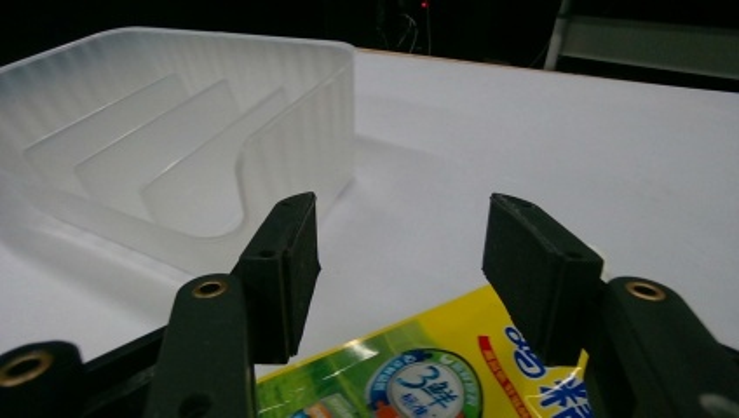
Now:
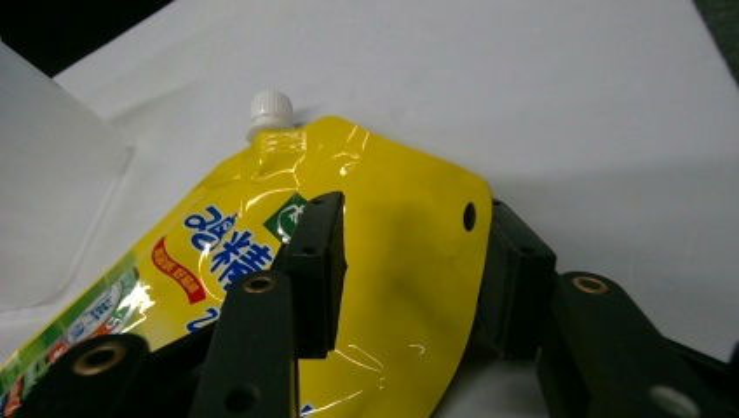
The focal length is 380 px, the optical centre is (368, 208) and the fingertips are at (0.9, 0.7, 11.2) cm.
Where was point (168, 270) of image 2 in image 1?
[501, 382]
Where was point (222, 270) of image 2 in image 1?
[557, 410]
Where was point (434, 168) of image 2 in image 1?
out of view
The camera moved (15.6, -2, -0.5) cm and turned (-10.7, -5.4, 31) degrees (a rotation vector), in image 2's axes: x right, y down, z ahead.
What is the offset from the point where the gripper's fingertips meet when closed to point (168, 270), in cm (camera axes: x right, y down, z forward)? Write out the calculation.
Match in image 1: (501, 382)
Lens distortion: small
Corrected for the turn = (501, 382) rotated by (10.7, 5.4, -31) degrees = (587, 211)
Parallax in x = 587 - 168 = 419 px
Pixels from centre = 587 - 368 = 219 px
Depth = (focal length * move right - pixels from centre * move ahead) / parallax = (380 * 15.6 - 219 * (-0.5)) / 419 = (5928 - (-109.5)) / 419 = 6037.5 / 419 = 14.4 cm
Right of the camera = (x - centre x) * depth / focal length = (168 - 368) * 14.4 / 380 = -7.6 cm
Down from the camera = (y - centre y) * depth / focal length = (270 - 208) * 14.4 / 380 = 2.3 cm
From the fingertips = (right, down, depth) - fingertips = (-7.6, 2.3, 14.4) - (0.9, 0.7, 11.2) = (-8.5, 1.6, 3.2) cm
Would the fingertips close on that exact spot? no
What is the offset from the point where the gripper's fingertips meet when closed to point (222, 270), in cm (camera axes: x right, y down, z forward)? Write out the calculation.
Match in image 1: (557, 410)
Lens distortion: small
Corrected for the turn = (557, 410) rotated by (10.7, 5.4, -31) degrees = (652, 206)
Parallax in x = 652 - 222 = 430 px
Pixels from centre = 652 - 368 = 284 px
Depth = (focal length * move right - pixels from centre * move ahead) / parallax = (380 * 15.6 - 284 * (-0.5)) / 430 = (5928 - (-142)) / 430 = 6070 / 430 = 14.1 cm
Right of the camera = (x - centre x) * depth / focal length = (222 - 368) * 14.1 / 380 = -5.4 cm
Down from the camera = (y - centre y) * depth / focal length = (270 - 208) * 14.1 / 380 = 2.3 cm
From the fingertips = (right, down, depth) - fingertips = (-5.4, 2.3, 14.1) - (0.9, 0.7, 11.2) = (-6.3, 1.6, 2.9) cm
Would the fingertips close on that exact spot? no
